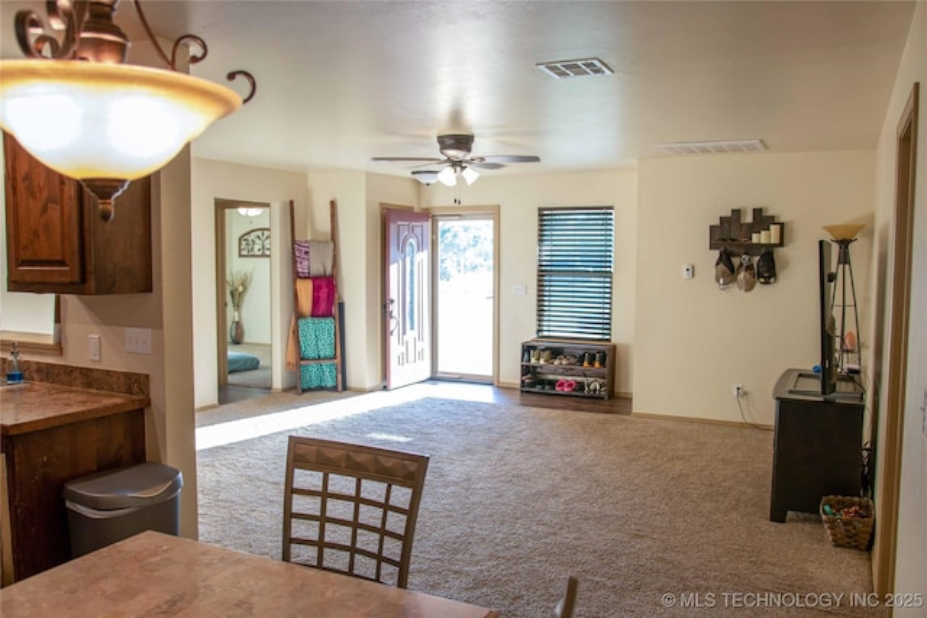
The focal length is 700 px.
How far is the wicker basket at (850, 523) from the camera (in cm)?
360.0
